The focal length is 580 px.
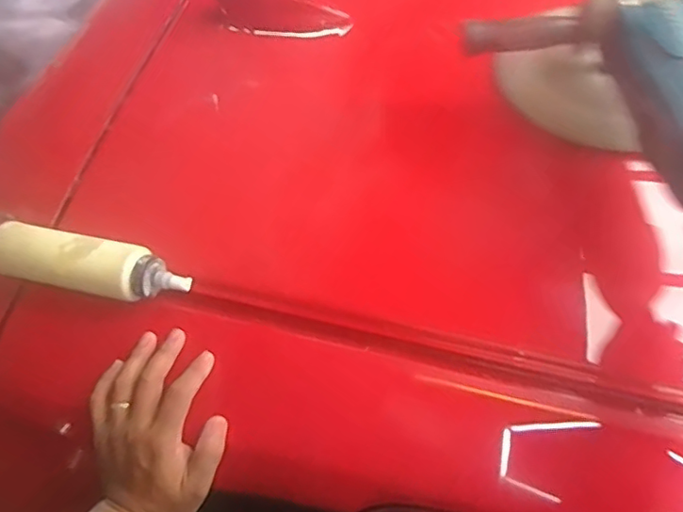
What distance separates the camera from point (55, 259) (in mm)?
559

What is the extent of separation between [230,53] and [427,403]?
50.2cm

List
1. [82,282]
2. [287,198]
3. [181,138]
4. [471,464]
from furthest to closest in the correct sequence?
[181,138], [287,198], [82,282], [471,464]

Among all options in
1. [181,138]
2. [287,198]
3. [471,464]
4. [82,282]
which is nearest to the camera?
[471,464]

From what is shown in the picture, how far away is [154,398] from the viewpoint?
0.52m

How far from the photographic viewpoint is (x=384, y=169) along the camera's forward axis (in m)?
0.63

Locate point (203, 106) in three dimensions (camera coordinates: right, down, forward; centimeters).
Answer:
(-16.5, -17.9, 70.2)

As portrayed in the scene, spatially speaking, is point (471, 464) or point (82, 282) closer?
point (471, 464)

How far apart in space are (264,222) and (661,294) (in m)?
0.43

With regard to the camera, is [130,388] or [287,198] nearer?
[130,388]

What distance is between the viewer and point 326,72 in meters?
0.70

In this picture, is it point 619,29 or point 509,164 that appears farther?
point 509,164

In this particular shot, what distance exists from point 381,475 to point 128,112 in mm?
511

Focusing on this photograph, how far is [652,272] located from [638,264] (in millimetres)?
17

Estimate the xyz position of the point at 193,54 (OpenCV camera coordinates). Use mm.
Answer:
(-190, -260, 756)

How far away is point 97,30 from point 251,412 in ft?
1.95

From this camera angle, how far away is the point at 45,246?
22.22 inches

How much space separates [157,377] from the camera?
0.53 metres

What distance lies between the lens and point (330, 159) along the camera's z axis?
0.63m

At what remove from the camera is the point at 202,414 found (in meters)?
0.52

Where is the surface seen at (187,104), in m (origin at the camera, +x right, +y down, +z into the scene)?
(-0.185, -0.182, 0.707)

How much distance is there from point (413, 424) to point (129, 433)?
248mm

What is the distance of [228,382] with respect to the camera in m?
0.53
